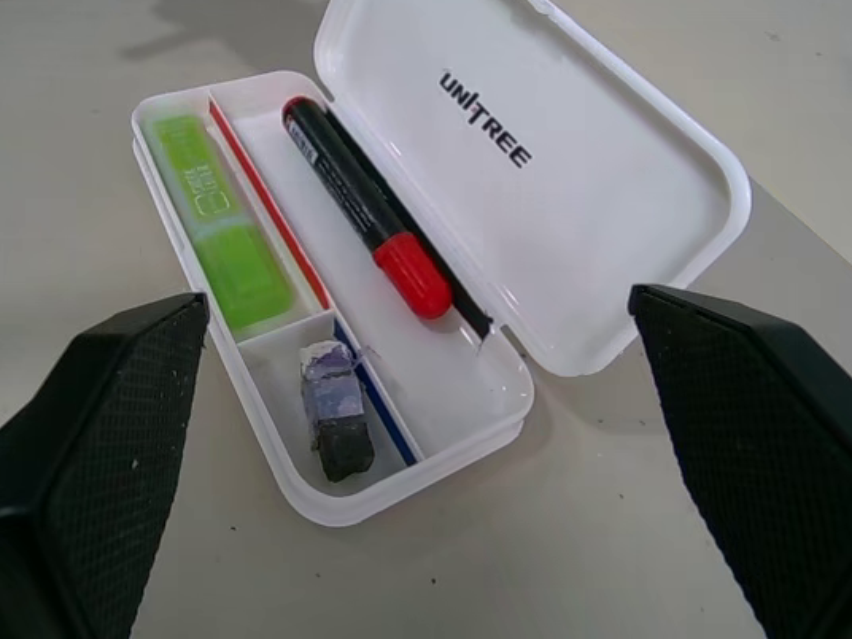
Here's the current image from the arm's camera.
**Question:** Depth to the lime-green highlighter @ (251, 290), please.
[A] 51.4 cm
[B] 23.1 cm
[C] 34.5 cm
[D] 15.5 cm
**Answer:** [B] 23.1 cm

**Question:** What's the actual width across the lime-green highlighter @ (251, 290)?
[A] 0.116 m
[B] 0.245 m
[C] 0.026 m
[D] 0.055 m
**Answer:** [C] 0.026 m

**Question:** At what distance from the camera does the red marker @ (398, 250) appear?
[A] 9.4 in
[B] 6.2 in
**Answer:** [A] 9.4 in

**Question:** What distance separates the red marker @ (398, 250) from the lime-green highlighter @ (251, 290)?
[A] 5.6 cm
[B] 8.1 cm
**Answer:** [A] 5.6 cm

